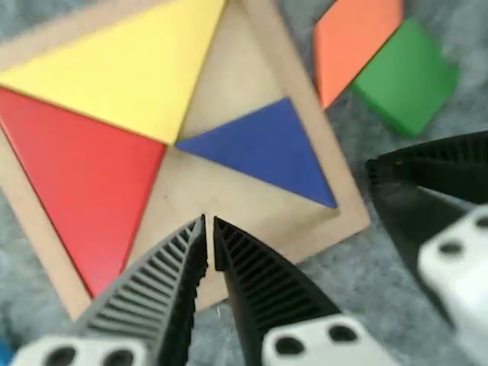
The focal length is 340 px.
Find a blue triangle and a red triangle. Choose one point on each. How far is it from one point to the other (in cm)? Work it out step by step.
Blue triangle: at (264, 144), depth: about 13.6 cm
Red triangle: at (92, 171), depth: about 12.8 cm
Offset in the image plane: about 6.5 cm
Depth offset = 13.6 - 12.8 = 0.8 cm
Distance = sqrt(offset in the image plane^2 + depth offset^2) = sqrt(6.5^2 + 0.8^2) = 6.5 cm
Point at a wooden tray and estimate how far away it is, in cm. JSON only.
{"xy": [253, 68], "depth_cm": 13.8}
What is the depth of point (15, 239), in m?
0.135
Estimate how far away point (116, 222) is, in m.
0.129
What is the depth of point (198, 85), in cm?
13.8
